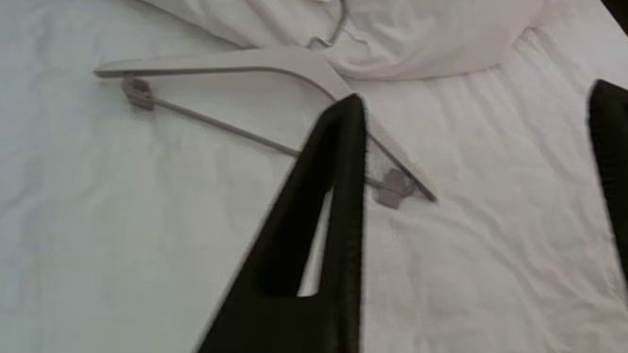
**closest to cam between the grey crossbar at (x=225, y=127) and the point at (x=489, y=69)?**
the grey crossbar at (x=225, y=127)

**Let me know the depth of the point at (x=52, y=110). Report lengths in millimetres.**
760 mm

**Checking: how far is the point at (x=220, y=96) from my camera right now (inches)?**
31.8 in

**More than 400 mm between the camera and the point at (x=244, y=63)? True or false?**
true

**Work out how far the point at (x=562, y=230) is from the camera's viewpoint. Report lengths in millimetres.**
756 mm

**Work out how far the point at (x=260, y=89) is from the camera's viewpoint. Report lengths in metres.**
0.824 m

